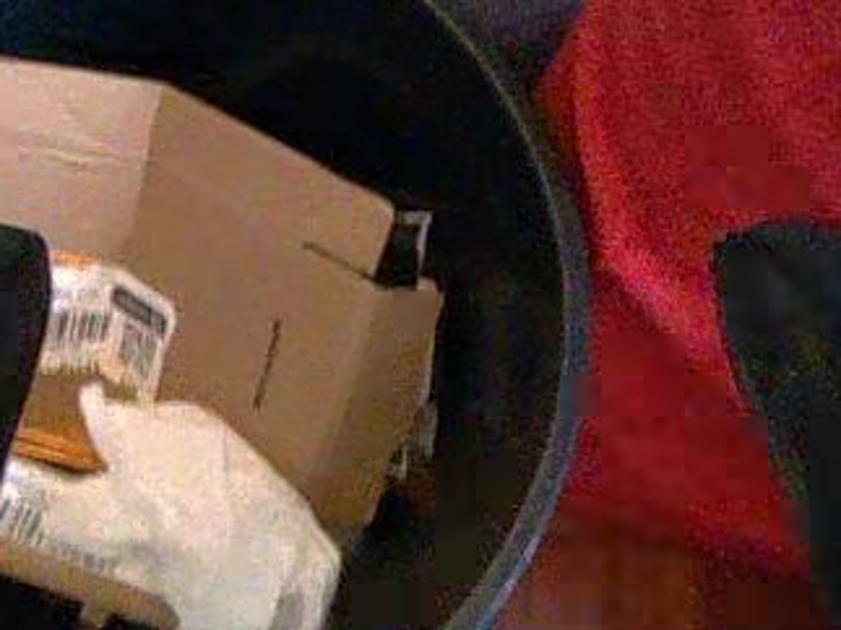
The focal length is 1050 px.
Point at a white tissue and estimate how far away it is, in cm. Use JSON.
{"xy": [222, 540], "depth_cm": 36.9}
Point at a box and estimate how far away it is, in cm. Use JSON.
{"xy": [134, 175], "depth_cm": 40.6}
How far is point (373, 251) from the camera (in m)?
0.375
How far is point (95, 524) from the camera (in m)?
0.376
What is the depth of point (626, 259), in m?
0.329
